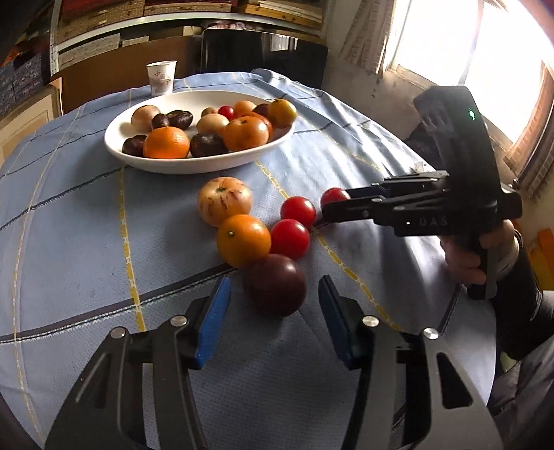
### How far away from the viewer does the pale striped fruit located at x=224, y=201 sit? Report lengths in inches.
From the lens, the pale striped fruit located at x=224, y=201 is about 6 in away.

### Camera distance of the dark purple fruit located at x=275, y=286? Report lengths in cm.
Along the camera's viewing axis, the dark purple fruit located at x=275, y=286 is 11 cm out.

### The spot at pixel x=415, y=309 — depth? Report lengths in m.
The depth of the spot at pixel x=415, y=309 is 0.14 m.

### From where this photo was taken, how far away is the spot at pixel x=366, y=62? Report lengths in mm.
The estimated depth of the spot at pixel x=366, y=62 from the camera is 1036 mm.

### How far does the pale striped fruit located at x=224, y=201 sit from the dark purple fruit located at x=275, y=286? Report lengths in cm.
The 3D distance between the dark purple fruit located at x=275, y=286 and the pale striped fruit located at x=224, y=201 comes to 7 cm.

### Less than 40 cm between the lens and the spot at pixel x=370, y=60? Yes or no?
no

